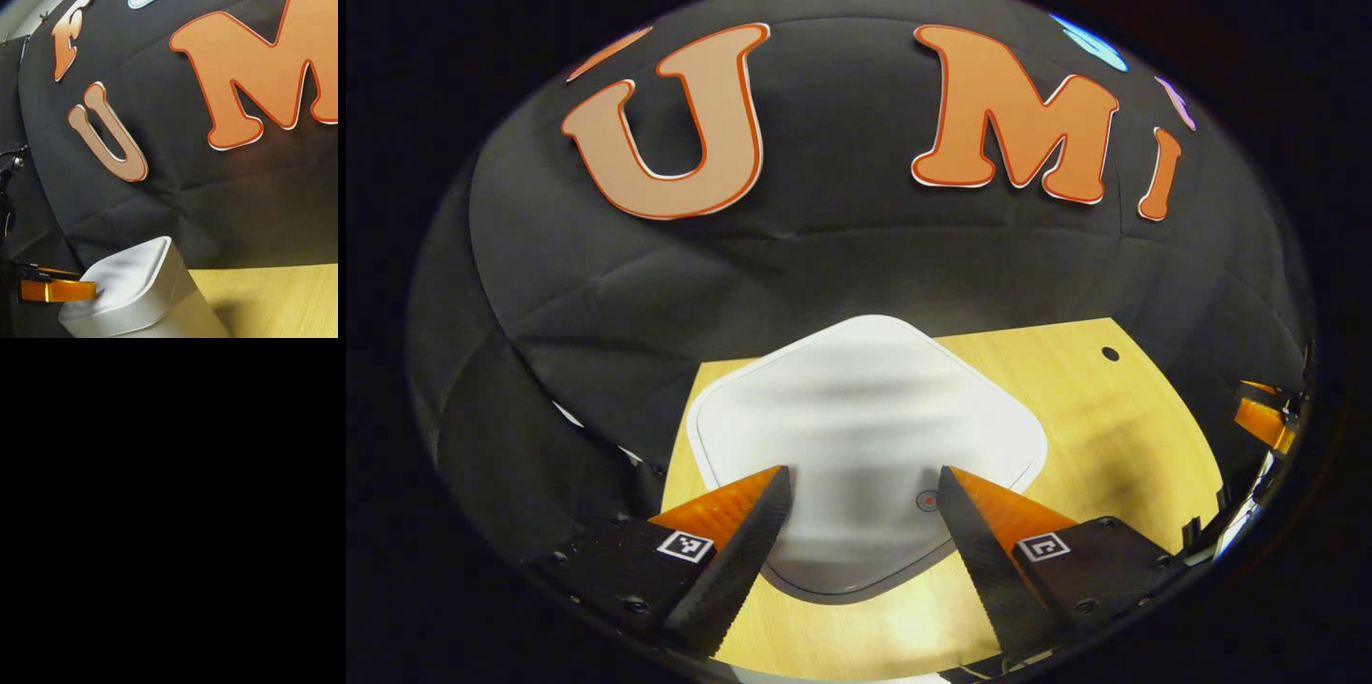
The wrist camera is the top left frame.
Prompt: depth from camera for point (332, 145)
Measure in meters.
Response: 0.433

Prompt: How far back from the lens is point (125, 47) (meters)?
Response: 0.624

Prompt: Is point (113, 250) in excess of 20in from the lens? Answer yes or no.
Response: yes

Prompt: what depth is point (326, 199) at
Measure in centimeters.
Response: 48.1

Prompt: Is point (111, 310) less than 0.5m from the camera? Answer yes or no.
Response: yes

